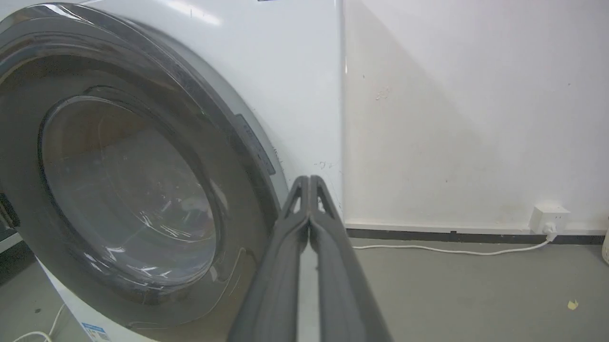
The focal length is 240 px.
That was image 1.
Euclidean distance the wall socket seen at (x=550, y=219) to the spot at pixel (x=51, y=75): 124 cm
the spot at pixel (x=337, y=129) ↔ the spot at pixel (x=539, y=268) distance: 94 cm
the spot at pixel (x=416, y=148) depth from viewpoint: 76 cm
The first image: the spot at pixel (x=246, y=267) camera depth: 27 cm
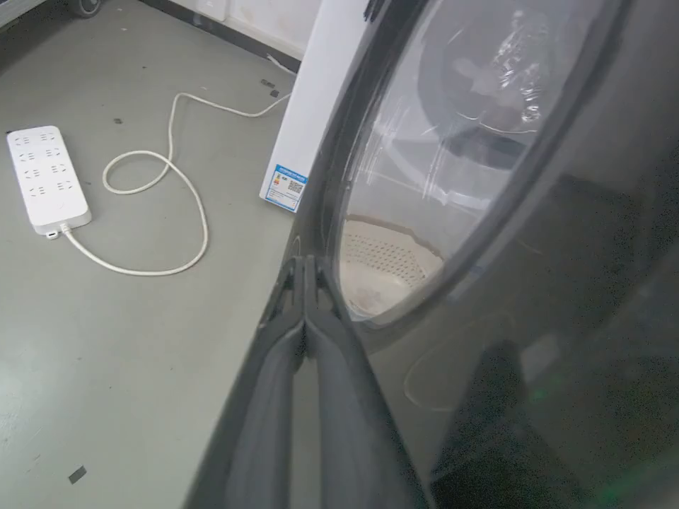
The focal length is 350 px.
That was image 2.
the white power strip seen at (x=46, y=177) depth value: 59 cm
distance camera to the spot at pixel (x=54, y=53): 77 cm
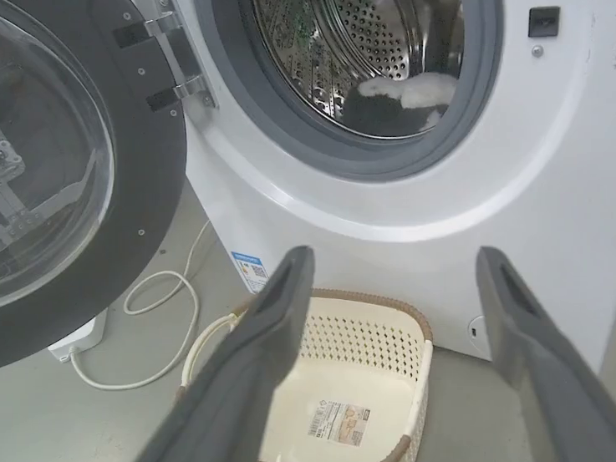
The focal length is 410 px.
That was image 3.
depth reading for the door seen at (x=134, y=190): 52 cm
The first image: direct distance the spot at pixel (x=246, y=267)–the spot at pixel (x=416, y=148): 68 cm
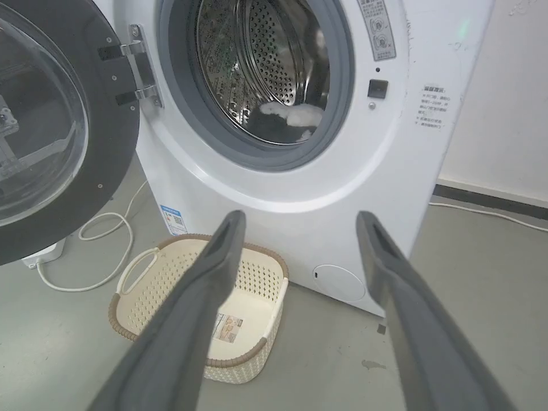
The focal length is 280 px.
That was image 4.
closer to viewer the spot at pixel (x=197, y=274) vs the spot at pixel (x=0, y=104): The spot at pixel (x=197, y=274)
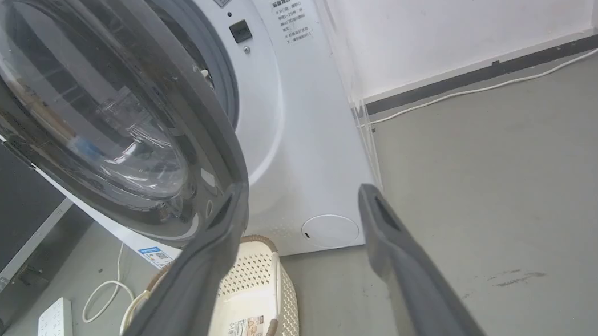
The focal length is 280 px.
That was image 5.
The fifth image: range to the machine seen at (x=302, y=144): 42 cm
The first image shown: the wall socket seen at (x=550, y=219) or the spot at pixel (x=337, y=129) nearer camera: The spot at pixel (x=337, y=129)
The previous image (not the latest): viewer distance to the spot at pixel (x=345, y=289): 58 cm
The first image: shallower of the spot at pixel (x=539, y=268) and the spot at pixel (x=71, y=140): The spot at pixel (x=71, y=140)
